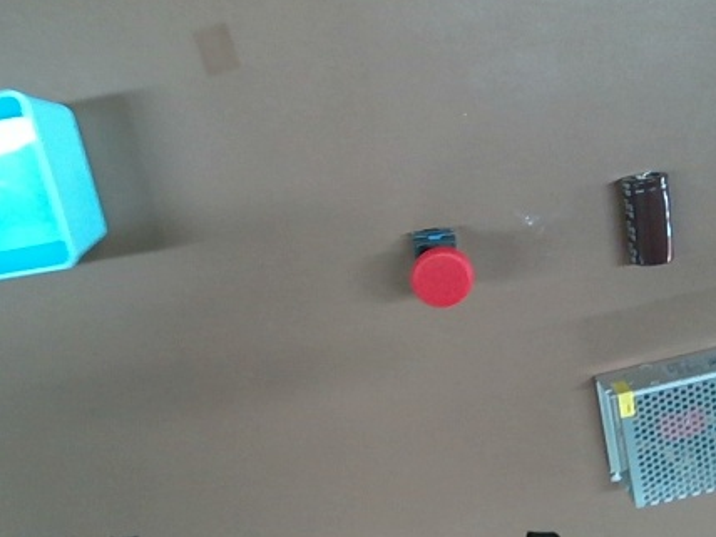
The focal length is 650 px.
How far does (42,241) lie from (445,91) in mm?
310

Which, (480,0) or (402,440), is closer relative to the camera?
(480,0)

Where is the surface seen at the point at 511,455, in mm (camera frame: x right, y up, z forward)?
(124, -152, 512)

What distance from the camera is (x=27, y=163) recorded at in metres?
0.47

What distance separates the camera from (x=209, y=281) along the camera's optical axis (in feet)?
1.59

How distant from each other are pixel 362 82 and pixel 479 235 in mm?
135

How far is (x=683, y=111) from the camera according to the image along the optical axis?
1.461ft

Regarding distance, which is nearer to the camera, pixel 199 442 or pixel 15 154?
pixel 15 154

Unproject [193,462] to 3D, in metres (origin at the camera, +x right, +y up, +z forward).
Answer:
(-0.134, -0.158, 0.522)

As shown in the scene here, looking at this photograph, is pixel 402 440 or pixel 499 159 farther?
pixel 402 440

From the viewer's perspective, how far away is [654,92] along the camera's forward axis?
1.454ft

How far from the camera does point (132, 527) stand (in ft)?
1.77

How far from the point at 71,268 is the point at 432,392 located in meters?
0.29

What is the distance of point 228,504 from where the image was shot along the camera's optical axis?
0.53m

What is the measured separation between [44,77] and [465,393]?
1.241ft

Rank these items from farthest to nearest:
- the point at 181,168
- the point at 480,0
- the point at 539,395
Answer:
the point at 539,395 → the point at 181,168 → the point at 480,0

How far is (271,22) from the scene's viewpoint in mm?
441

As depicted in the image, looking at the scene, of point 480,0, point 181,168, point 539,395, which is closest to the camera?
point 480,0

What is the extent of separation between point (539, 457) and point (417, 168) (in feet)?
0.83

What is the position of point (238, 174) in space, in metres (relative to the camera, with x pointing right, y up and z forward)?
(-0.084, 0.066, 0.465)

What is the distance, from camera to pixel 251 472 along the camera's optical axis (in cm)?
52.3

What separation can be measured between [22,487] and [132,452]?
0.10 meters

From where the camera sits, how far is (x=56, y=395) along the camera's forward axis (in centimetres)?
51.0
